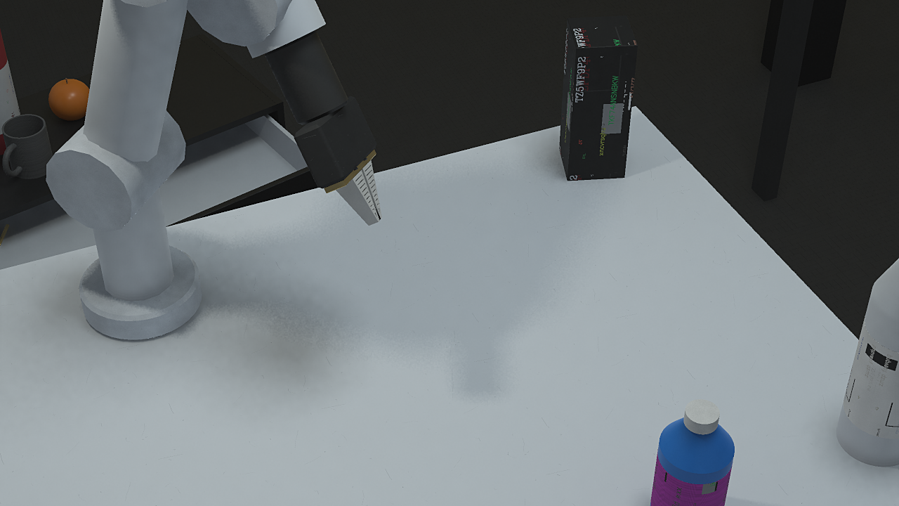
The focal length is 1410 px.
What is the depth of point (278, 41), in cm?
126.8
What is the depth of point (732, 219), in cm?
166.4
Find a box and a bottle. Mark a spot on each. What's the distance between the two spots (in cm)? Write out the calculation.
Box: at (597, 97), depth ≈ 164.6 cm
Bottle: at (693, 459), depth ≈ 123.5 cm
Difference in the image plane ≈ 36.4 cm
Depth difference = 164.6 - 123.5 = 41.1 cm
Distance = √(difference in the image plane² + depth difference²) = √(36.4² + 41.1²) = 54.9 cm
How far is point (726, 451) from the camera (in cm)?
124.4
